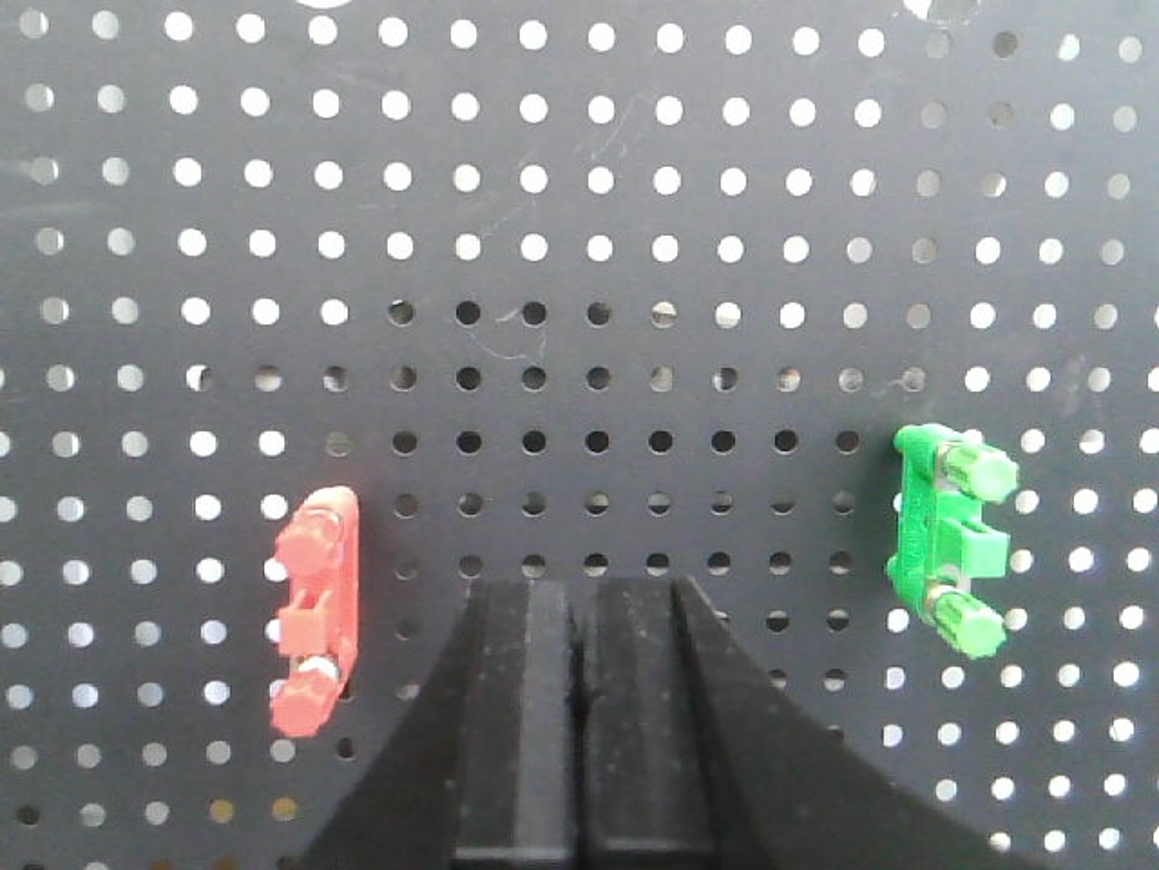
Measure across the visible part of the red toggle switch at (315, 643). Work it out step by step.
True span ≈ 5.4 cm
Endpoints: (315, 492), (315, 733)
Span in the image = 733 − 492 = 241 px
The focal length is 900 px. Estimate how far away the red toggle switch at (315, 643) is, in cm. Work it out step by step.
Distance from the camera = focal length × true span / span in the image = 900 × 5.4 / 241 = 20.2 cm
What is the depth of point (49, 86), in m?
0.20
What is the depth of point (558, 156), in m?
0.21
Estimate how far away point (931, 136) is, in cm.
21.8
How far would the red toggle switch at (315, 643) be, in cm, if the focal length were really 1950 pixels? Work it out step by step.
Distance from the camera = focal length × true span / span in the image = 1950 × 5.4 / 241 = 43.7 cm
